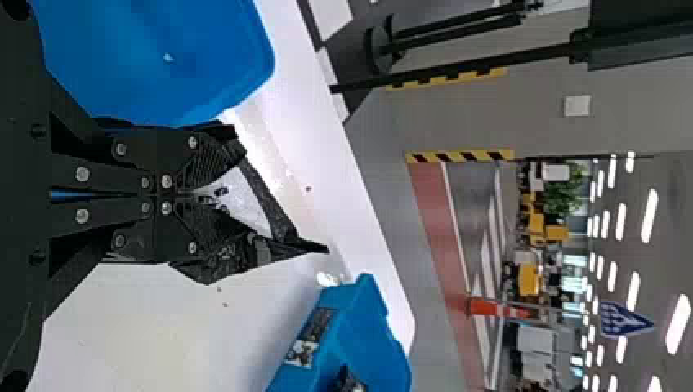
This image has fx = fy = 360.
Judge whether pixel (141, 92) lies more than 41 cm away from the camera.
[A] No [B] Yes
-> [A] No
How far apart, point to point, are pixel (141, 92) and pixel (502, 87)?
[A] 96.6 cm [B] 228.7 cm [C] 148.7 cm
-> [B] 228.7 cm
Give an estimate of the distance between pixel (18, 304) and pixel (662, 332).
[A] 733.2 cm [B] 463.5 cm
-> [A] 733.2 cm
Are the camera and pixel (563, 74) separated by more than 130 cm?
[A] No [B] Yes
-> [B] Yes
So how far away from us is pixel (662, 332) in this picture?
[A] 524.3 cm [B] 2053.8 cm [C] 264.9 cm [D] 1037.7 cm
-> [A] 524.3 cm
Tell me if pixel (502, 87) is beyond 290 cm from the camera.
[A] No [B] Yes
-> [A] No
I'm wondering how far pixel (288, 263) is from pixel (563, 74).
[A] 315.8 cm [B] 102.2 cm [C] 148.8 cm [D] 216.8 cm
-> [D] 216.8 cm
